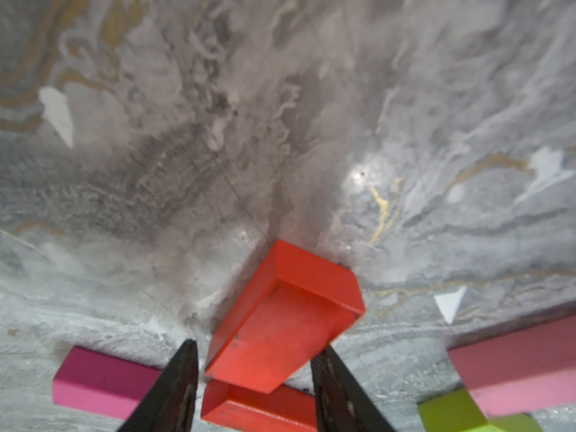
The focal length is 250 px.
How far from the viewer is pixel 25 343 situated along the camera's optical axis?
0.340ft

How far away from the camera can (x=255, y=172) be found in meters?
0.063

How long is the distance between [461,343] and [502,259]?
45 millimetres

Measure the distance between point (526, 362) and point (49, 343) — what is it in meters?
0.197

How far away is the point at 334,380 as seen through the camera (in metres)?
0.075

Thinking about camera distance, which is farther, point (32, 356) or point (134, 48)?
point (32, 356)

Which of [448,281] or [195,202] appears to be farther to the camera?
[448,281]

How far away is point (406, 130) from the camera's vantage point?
0.060 metres

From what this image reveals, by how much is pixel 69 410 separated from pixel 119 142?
19.9cm

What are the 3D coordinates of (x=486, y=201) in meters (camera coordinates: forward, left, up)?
(0.073, -0.052, 0.004)

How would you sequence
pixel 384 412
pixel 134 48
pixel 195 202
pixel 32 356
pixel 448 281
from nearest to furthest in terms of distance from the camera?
pixel 134 48 < pixel 195 202 < pixel 448 281 < pixel 32 356 < pixel 384 412

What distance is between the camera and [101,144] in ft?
0.184

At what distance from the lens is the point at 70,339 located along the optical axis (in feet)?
0.336

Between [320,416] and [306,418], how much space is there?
47 mm

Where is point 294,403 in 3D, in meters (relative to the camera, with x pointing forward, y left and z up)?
(0.125, -0.002, -0.087)

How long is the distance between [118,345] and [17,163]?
85mm

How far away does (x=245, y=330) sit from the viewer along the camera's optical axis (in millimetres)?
78

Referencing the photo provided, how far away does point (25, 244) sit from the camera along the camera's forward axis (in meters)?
0.071

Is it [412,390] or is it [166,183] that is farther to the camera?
[412,390]

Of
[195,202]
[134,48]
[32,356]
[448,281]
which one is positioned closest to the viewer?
[134,48]

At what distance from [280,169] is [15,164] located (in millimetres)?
71

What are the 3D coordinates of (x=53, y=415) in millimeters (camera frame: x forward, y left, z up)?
(154, 165, -132)

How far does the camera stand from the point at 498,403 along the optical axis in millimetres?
106
